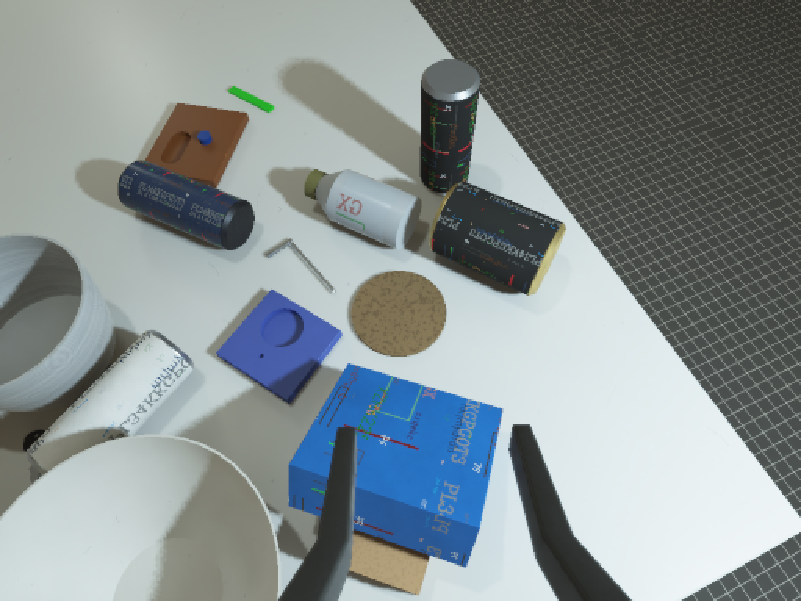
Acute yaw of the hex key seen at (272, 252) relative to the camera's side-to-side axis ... 50°
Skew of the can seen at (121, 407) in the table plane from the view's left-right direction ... 55°
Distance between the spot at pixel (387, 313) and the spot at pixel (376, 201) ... 0.108 meters
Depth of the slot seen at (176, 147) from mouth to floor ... 0.007 meters
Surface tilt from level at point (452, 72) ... 0°
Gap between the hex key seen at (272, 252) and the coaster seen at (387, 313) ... 0.021 meters
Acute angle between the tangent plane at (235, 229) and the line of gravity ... 1°
